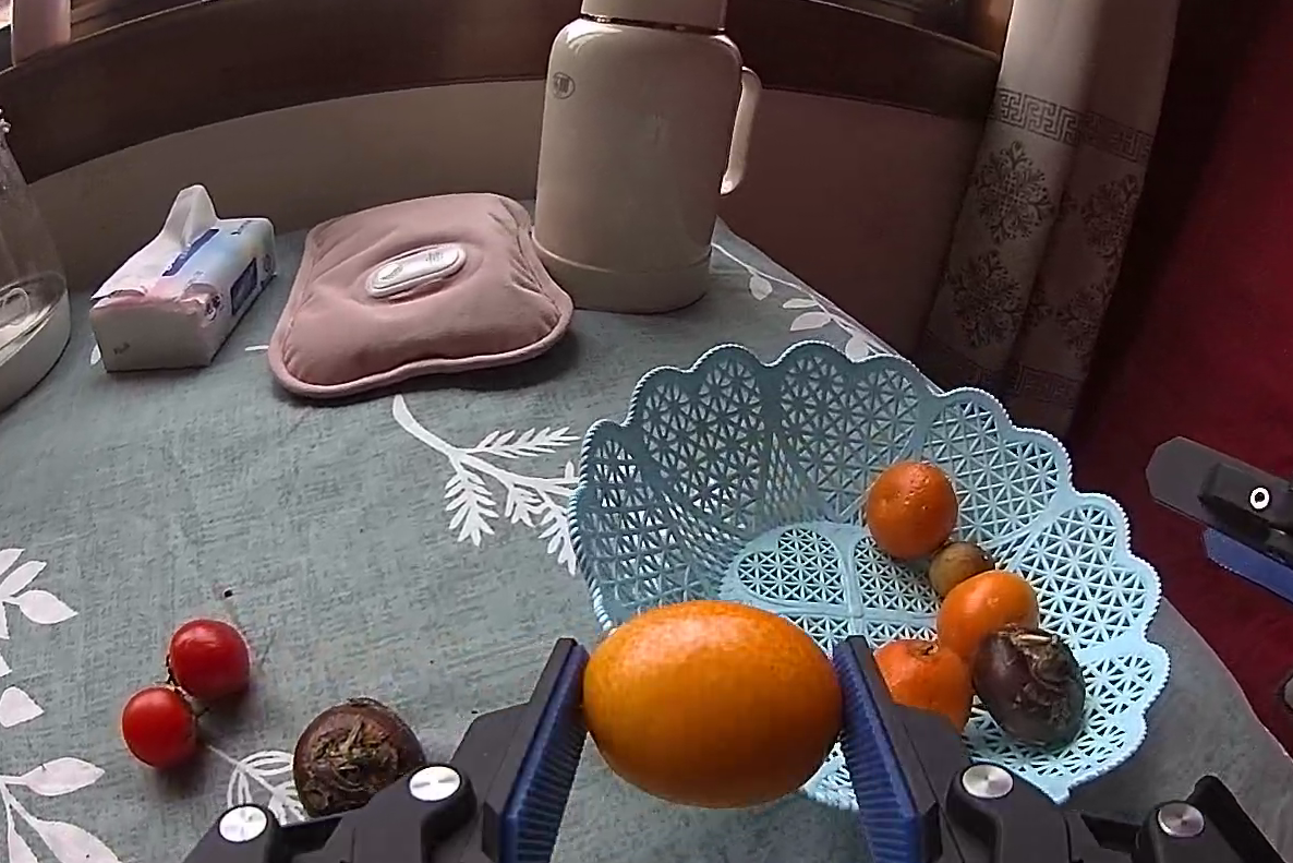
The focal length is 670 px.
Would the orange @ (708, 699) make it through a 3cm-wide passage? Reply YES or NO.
NO
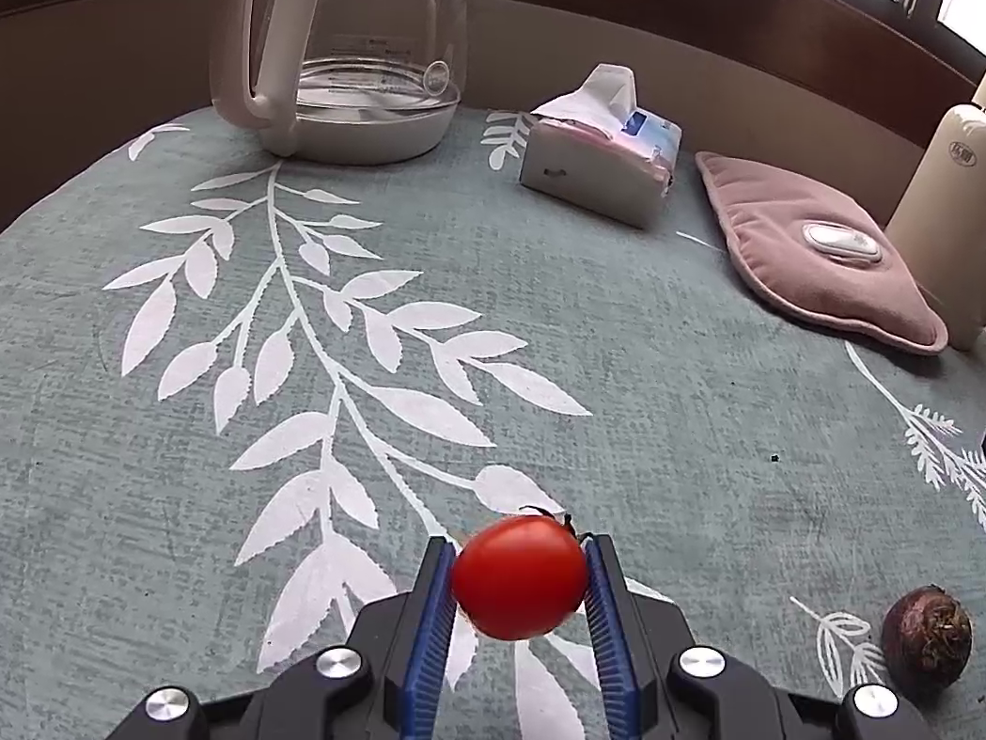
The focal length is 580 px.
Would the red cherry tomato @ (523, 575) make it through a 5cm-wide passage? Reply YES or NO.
YES
